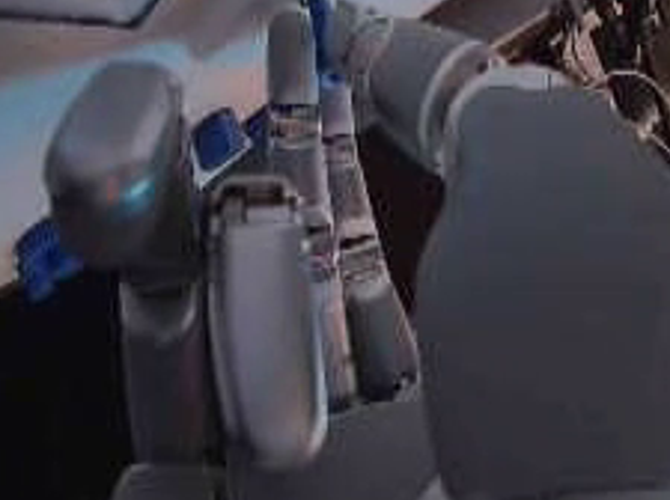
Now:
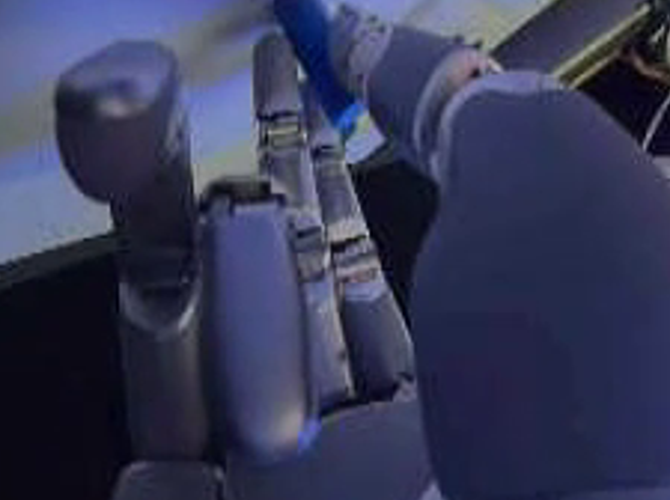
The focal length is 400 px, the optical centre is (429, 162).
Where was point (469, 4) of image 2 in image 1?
[219, 73]
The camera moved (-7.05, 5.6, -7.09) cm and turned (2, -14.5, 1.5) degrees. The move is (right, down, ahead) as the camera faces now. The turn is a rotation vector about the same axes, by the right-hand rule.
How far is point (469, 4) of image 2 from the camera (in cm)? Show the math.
In image 1: (219, 73)
Lens distortion: too large to triangulate
Estimated depth ≈ 23.8 cm
